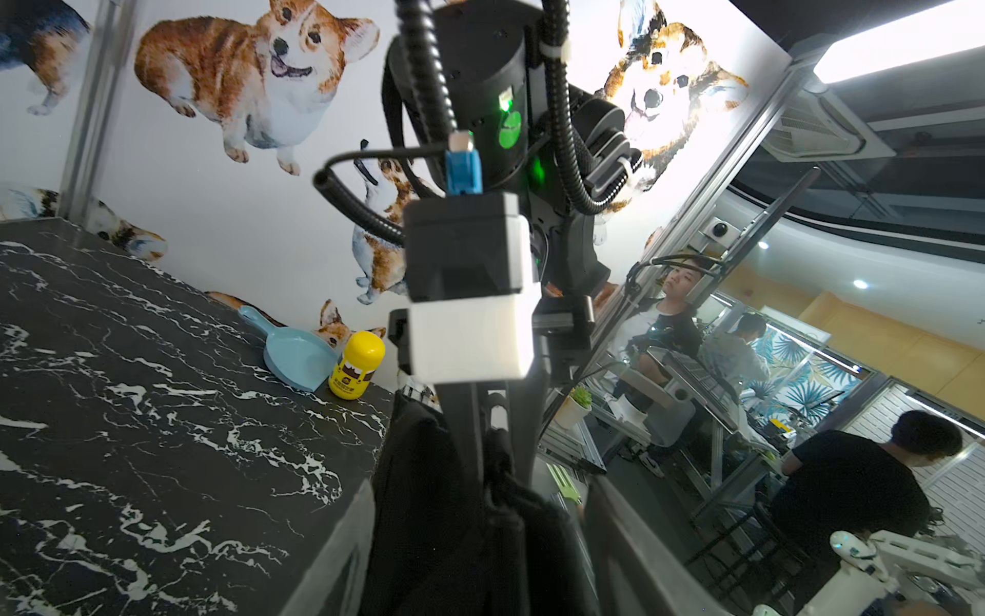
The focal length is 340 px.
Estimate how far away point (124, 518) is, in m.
0.358
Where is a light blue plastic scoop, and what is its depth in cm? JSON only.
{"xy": [299, 355], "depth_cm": 68.5}
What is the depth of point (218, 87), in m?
0.621
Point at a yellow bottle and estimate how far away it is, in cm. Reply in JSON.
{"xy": [360, 358], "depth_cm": 63.8}
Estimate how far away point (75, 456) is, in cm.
37.4
